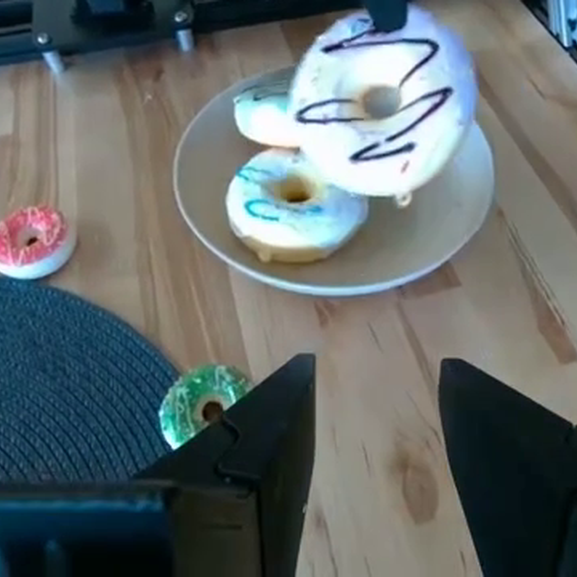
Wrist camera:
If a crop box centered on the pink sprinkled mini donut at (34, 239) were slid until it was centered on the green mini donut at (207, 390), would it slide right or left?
Right.
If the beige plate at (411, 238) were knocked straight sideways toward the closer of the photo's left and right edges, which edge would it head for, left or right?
Right.
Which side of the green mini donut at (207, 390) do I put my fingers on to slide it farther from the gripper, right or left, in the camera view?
Right.
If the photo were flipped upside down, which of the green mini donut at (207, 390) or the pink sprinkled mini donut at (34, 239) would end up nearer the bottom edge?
The pink sprinkled mini donut.
